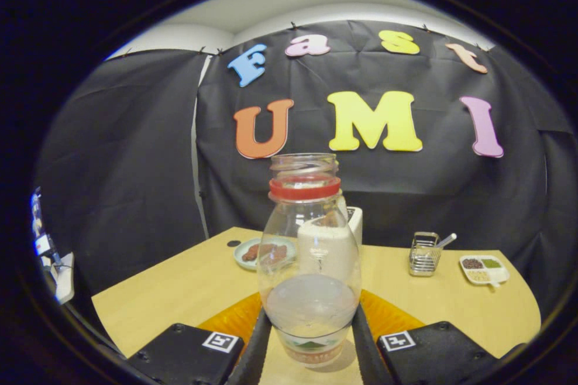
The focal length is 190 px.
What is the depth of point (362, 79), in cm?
58.9
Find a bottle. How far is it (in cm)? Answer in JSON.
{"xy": [308, 251], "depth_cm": 8.9}
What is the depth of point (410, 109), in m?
0.545
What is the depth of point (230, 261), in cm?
54.8
